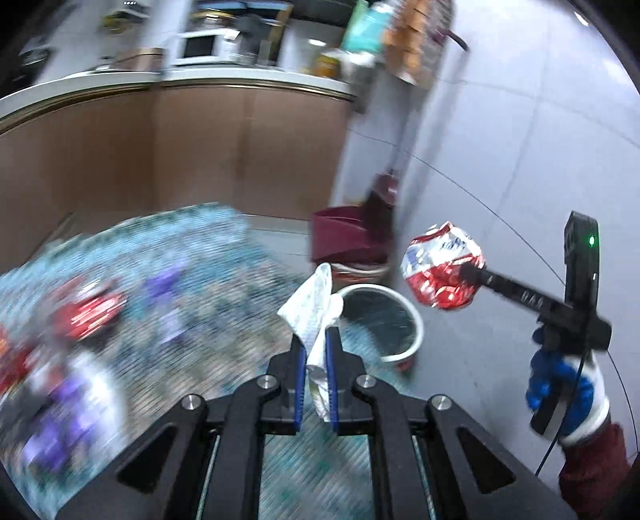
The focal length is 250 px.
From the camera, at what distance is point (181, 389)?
18.7cm

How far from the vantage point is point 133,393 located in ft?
0.539

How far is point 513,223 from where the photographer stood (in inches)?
14.83

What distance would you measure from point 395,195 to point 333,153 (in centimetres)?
54.8

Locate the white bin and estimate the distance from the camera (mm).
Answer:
[404, 316], 654 mm

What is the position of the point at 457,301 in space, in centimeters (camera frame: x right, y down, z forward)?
(15.1, 3.4, 23.1)

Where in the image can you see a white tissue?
[314, 300]

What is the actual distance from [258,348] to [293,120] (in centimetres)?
98.6

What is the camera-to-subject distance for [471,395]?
44.1 centimetres

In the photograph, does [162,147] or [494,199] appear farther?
[162,147]

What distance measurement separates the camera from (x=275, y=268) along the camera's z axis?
343mm

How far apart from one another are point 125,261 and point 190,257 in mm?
108

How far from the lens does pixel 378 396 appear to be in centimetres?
6.8

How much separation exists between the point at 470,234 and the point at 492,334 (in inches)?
9.52

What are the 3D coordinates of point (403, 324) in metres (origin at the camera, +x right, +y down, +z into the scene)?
(0.244, 0.154, 0.649)

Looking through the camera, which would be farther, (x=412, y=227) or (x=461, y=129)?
(x=412, y=227)

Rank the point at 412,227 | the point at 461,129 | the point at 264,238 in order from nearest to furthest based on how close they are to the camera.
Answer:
the point at 461,129
the point at 412,227
the point at 264,238

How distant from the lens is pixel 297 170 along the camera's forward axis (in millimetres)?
1075

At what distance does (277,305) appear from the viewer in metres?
0.293
